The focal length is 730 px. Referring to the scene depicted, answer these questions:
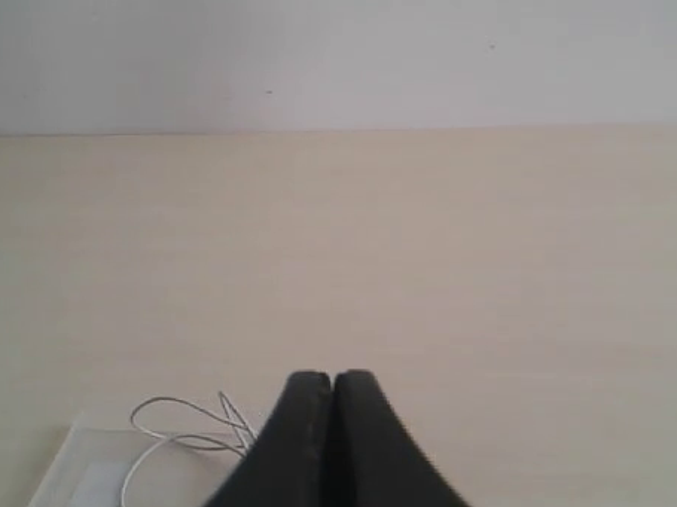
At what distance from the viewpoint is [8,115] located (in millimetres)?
740

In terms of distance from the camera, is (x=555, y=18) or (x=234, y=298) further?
(x=555, y=18)

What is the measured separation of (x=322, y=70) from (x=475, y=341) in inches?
13.80

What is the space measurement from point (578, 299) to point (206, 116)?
0.415m

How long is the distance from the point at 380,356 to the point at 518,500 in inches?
4.64

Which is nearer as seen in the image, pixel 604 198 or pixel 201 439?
pixel 201 439

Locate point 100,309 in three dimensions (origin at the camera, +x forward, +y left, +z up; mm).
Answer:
(481, 156, -37)

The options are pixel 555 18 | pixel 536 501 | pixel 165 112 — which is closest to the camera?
pixel 536 501

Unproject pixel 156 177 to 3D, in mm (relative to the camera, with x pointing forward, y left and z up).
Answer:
(647, 161, 67)

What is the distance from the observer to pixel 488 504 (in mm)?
341

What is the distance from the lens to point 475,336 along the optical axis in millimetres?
441

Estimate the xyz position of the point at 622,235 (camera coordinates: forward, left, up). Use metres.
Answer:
(0.532, -0.204, 0.013)

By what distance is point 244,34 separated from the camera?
2.208 ft

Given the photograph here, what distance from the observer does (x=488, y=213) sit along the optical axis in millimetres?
567

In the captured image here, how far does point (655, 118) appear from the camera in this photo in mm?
691

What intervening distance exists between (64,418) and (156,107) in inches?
15.79

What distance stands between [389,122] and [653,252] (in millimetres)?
293

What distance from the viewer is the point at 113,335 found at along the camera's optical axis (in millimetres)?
458

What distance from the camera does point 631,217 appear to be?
0.553 meters

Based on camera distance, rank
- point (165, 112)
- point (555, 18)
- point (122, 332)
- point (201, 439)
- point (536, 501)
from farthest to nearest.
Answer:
point (165, 112) > point (555, 18) > point (122, 332) > point (201, 439) > point (536, 501)

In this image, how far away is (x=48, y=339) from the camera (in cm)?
45.8

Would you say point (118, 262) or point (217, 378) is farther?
point (118, 262)

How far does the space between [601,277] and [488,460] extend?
18.2 cm
